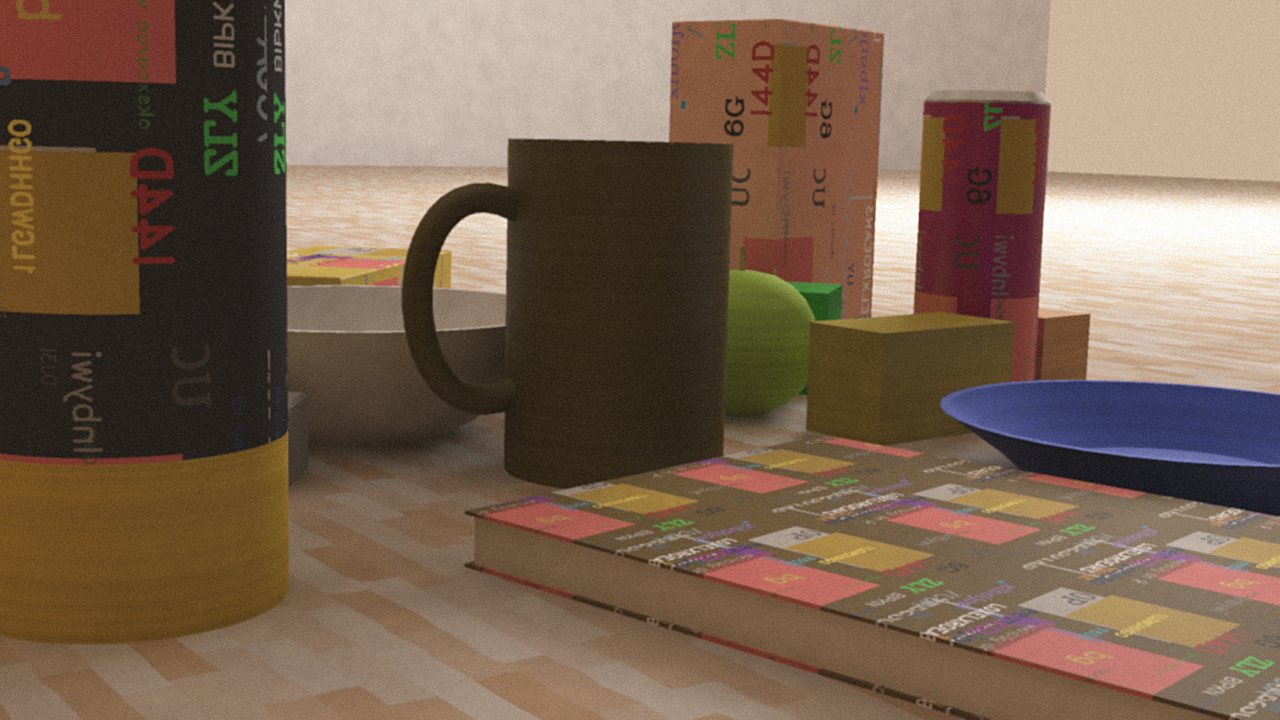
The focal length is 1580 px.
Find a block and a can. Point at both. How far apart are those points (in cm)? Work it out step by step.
Block: at (900, 373), depth ≈ 58.8 cm
Can: at (984, 210), depth ≈ 65.2 cm
Difference across the image ≈ 8.1 cm
Depth difference = 65.2 − 58.8 = 6.4 cm
Straight-line distance = √(difference across the image² + depth difference²) = √(8.1² + 6.4²) = 10.3 cm
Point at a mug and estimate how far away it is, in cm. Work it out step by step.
Location: (595, 306)
Opposite edges: (402, 308), (727, 318)
Size in pixels = √((727 − 402)² + (318 − 308)²) = 325 px
True size ≈ 10.5 cm
Distance from the camera = focal length × true size / size in pixels = 1580 × 10.5 / 325 = 51.0 cm
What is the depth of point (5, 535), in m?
0.344
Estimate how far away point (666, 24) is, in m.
4.946
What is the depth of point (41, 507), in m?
0.340
